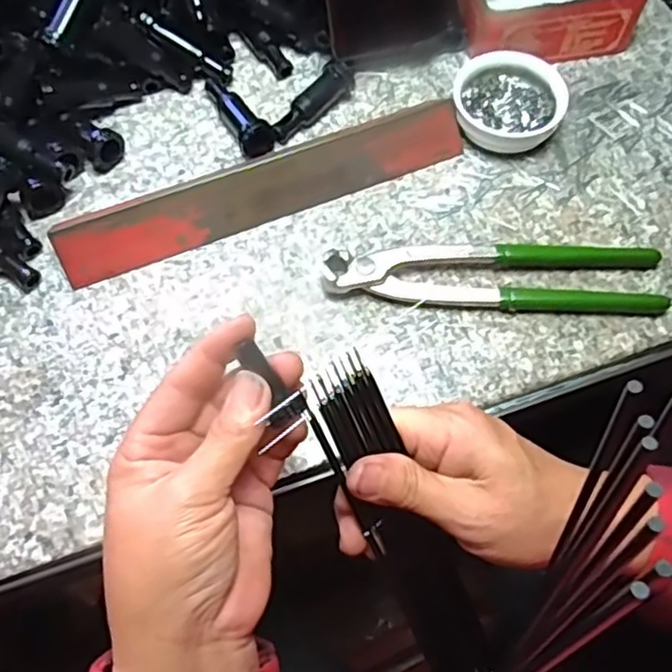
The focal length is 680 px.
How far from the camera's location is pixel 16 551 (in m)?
0.338

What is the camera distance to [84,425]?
36.6 cm

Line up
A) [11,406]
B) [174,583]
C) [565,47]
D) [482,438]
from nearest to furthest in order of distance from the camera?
[174,583]
[482,438]
[11,406]
[565,47]

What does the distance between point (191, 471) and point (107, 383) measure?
14.2 centimetres

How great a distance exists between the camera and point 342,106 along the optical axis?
469mm

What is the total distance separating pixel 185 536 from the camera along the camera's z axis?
0.804ft

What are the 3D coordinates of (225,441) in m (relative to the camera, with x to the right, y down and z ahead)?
(-0.044, 0.042, 0.266)

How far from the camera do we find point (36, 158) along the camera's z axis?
1.334 feet

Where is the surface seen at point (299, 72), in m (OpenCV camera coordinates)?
(-0.026, -0.188, 0.485)

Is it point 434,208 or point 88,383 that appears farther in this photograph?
point 434,208

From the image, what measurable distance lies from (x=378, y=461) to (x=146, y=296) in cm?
18.9

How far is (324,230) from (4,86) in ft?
0.692

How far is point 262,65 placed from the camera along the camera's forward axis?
483 mm

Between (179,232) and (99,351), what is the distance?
0.283 ft

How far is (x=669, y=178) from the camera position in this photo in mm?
440

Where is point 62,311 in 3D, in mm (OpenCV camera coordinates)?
(-160, -14, 398)

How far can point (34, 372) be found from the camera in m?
0.381

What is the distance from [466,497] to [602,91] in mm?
333

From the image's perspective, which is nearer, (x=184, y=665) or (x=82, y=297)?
(x=184, y=665)

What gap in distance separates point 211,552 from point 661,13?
50.5 cm

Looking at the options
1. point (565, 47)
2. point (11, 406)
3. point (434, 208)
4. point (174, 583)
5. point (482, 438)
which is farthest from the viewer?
point (565, 47)

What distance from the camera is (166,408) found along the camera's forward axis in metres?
0.281
